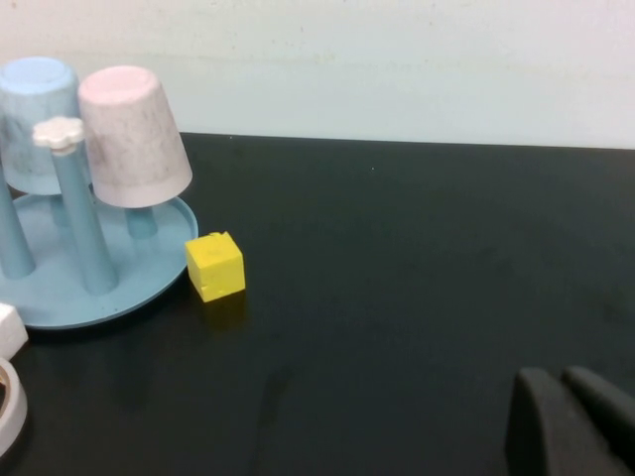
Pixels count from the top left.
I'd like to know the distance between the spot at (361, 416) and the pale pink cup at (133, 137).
About 21cm.

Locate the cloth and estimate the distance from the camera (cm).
The camera can't see the cloth from here.

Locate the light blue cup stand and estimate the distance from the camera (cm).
(110, 293), 39cm

